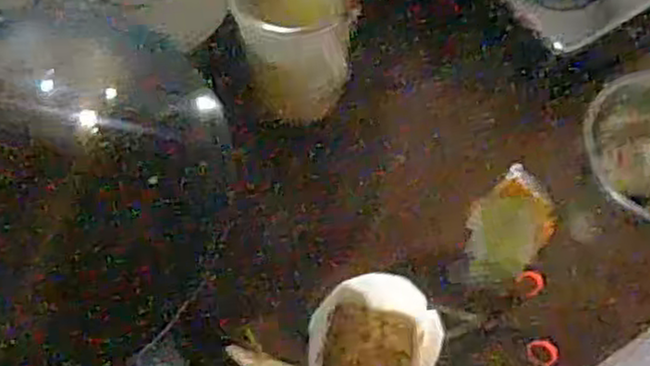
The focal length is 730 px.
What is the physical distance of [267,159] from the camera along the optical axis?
0.879 metres

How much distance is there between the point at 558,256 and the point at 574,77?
0.714ft

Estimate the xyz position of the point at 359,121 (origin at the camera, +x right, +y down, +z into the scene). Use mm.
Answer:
(43, -78, 932)

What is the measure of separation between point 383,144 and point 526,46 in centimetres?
21.3

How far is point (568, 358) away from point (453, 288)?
146 millimetres

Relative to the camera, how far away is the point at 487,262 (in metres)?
0.904

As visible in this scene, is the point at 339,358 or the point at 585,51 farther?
the point at 585,51

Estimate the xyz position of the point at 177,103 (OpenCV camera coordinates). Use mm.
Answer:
(-170, -91, 829)

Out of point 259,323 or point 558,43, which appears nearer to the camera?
point 259,323

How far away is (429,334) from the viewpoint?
79.1cm

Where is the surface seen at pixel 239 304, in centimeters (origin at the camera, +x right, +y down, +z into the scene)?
(-9.8, 13.9, 82.6)

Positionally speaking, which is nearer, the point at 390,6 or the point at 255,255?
the point at 255,255

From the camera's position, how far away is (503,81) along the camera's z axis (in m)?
0.932

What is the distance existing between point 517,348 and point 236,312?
1.076 ft

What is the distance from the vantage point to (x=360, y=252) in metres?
0.900

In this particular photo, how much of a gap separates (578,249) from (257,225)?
38.1 centimetres

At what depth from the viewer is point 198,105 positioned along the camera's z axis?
32.95 inches

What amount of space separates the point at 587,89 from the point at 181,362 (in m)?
0.575

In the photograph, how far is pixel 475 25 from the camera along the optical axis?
939 mm

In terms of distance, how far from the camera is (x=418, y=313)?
0.812 m

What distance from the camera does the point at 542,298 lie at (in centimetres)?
88.1
